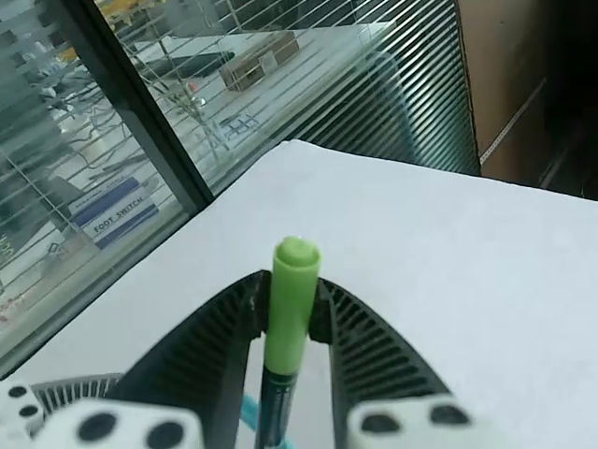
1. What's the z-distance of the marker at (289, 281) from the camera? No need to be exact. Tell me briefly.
Depth: 5 inches.
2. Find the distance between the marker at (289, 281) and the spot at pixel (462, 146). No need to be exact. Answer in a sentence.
I'd say 44 inches.
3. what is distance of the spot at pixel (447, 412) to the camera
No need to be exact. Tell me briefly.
Around 3 inches.
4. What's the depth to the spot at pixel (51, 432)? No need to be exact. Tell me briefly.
Depth: 3 inches.
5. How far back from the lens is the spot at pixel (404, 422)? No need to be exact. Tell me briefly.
Estimated at 3 inches.
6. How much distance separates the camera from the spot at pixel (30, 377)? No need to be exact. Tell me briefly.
Estimated at 20 inches.
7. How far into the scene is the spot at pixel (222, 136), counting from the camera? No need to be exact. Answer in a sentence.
It's roughly 29 inches from the lens.
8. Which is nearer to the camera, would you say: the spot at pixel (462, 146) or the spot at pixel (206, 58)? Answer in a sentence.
The spot at pixel (206, 58) is in front.
